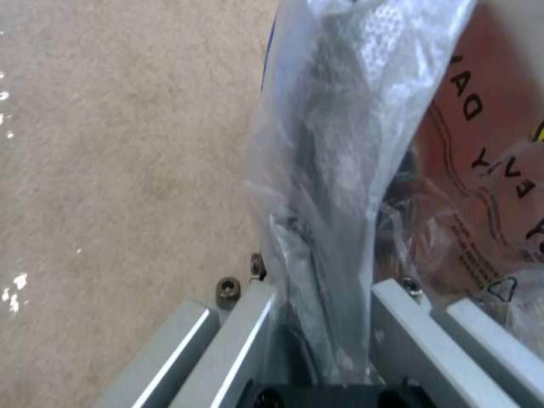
Measured from the camera, the spot at pixel (180, 126) is 403 millimetres away.
Along the camera's viewing axis, the spot at pixel (144, 221) is 388 millimetres out.
The camera's distance to the spot at pixel (185, 37) comes out to 405 millimetres.
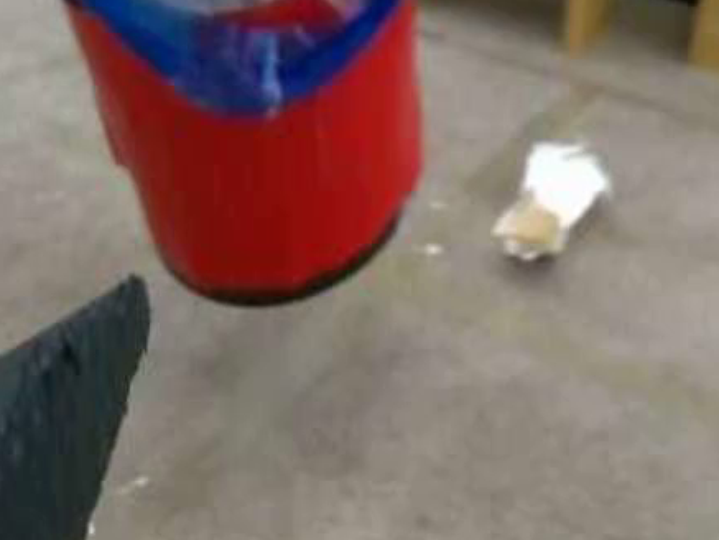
Measured from the camera, the spot at pixel (273, 386) is 515 millimetres away.
Along the camera's viewing axis, the spot at pixel (180, 522) is 417 millimetres out.
The camera's distance to the spot at pixel (280, 478) comes out to 448 millimetres.
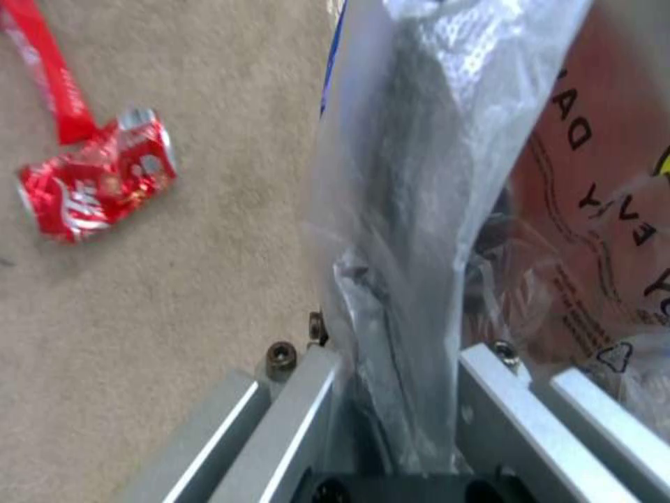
Measured from the camera, the spot at pixel (45, 296) is 322 millimetres away.
Along the camera's viewing axis, the spot at pixel (45, 437) is 313 millimetres out.
The camera's distance to the spot at pixel (233, 95) comes out to 434 millimetres.
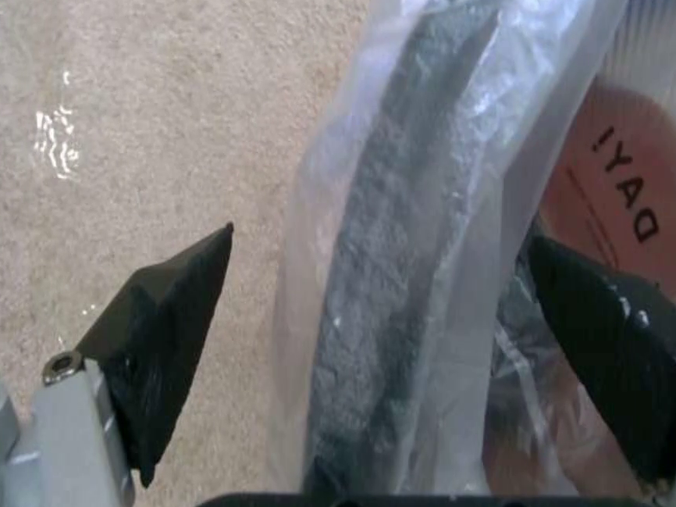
Measured from the camera, the spot at pixel (30, 293) is 294 millimetres away.
Along the camera's viewing axis, the spot at pixel (122, 53) is 293 millimetres out.
The camera's distance to the spot at pixel (12, 26) comes out to 289 millimetres.
